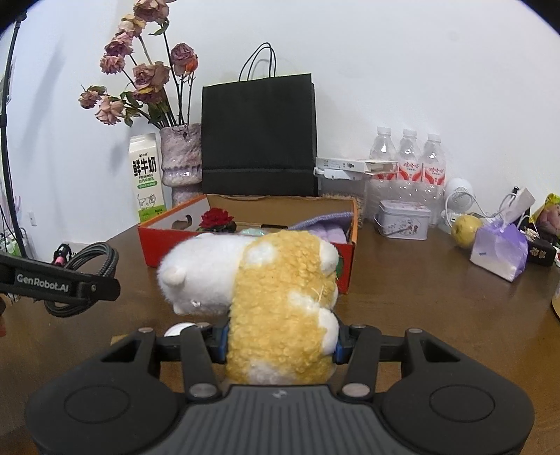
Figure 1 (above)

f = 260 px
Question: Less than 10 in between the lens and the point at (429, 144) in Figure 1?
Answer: No.

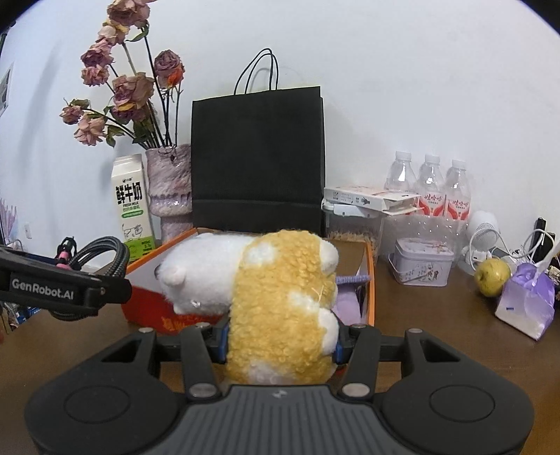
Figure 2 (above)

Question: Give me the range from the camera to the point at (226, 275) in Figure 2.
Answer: Roughly 5.3 in from the viewpoint.

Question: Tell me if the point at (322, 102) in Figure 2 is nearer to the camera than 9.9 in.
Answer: No.

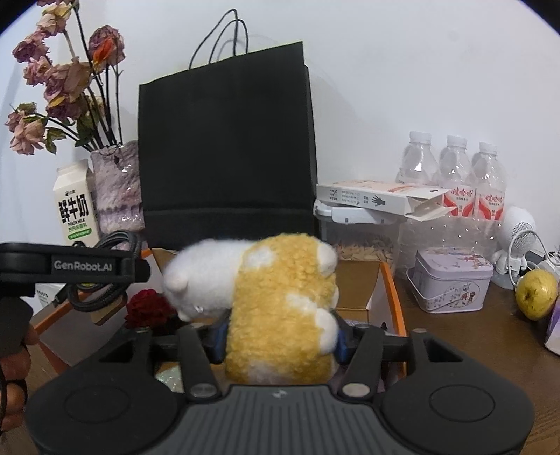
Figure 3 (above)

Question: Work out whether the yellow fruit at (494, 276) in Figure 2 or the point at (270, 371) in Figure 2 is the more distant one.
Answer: That would be the yellow fruit at (494, 276) in Figure 2.

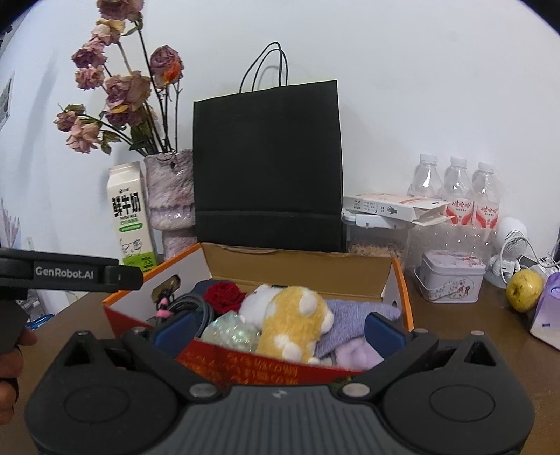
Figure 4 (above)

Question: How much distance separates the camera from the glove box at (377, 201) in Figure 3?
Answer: Roughly 10.3 in.

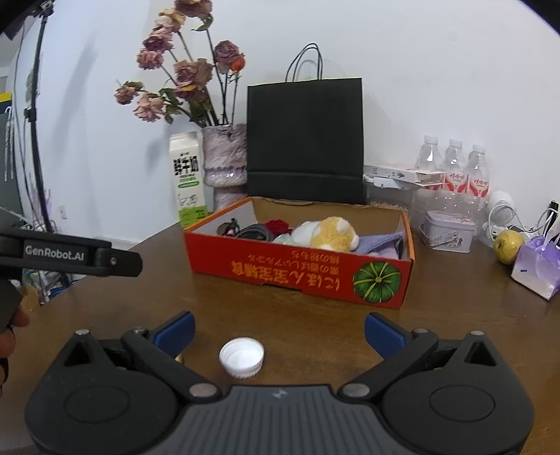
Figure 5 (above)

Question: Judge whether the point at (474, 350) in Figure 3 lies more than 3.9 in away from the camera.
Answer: Yes.

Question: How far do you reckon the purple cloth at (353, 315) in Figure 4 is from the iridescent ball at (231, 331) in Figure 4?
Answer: roughly 4.7 in

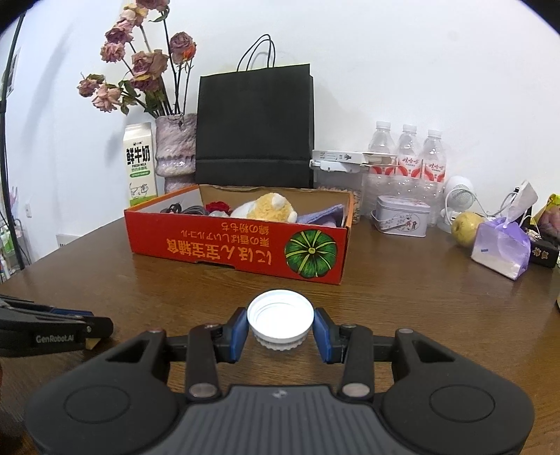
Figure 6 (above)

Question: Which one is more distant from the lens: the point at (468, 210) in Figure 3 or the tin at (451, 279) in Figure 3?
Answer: The point at (468, 210) in Figure 3 is further away.

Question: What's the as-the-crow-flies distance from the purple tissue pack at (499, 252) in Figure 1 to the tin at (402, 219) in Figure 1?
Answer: Just about 8.1 in.

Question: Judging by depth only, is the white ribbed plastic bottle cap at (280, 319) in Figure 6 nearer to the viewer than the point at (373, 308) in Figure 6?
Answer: Yes.

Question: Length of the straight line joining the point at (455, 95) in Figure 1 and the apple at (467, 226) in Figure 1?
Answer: Straight line: 13.2 in.

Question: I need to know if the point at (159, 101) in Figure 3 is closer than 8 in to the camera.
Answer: No.

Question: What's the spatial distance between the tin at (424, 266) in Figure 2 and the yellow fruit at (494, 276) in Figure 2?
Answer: That's roughly 5.2 in.

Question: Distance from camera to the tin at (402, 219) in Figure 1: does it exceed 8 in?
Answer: Yes.

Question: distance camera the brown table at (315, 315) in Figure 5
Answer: Depth: 11.8 in.

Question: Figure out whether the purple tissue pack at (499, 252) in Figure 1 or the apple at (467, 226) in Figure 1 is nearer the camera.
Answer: The purple tissue pack, I think.

